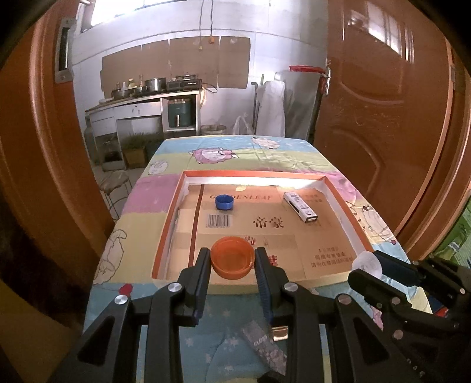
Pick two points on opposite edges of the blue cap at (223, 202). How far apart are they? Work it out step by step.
Physical size ≈ 3.0 cm
Edges: (215, 202), (233, 202)
Apparent size = 233 − 215 = 18 px
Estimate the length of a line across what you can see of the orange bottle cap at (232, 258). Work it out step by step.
Physical size ≈ 3.1 cm
Edges: (231, 236), (233, 280)
Apparent size = √((233 − 231)² + (280 − 236)²) = 44 px
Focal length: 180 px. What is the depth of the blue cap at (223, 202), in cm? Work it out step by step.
Distance from the camera = focal length × physical size ÷ apparent size = 180 × 3.0 ÷ 18 = 30.0 cm
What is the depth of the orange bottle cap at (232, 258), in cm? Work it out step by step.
Distance from the camera = focal length × physical size ÷ apparent size = 180 × 3.1 ÷ 44 = 12.7 cm
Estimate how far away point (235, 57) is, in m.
1.50
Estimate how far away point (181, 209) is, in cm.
29.1
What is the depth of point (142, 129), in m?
1.67
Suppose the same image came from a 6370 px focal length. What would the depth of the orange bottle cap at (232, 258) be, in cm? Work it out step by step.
Distance from the camera = focal length × physical size ÷ apparent size = 6370 × 3.1 ÷ 44 = 448.8 cm
